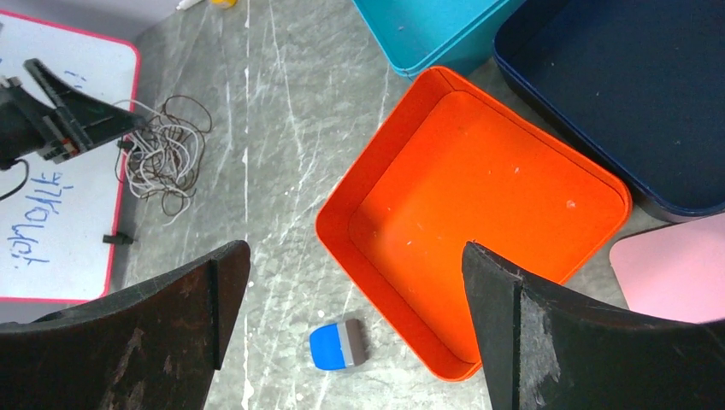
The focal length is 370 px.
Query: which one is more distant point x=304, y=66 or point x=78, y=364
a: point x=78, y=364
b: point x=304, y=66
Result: b
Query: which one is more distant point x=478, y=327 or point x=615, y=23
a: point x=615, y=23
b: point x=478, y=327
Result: a
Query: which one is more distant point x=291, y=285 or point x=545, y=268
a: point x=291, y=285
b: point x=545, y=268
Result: a
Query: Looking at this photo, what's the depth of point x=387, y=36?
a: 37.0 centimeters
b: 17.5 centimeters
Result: a
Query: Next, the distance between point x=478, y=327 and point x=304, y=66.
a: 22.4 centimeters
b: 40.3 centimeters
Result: b
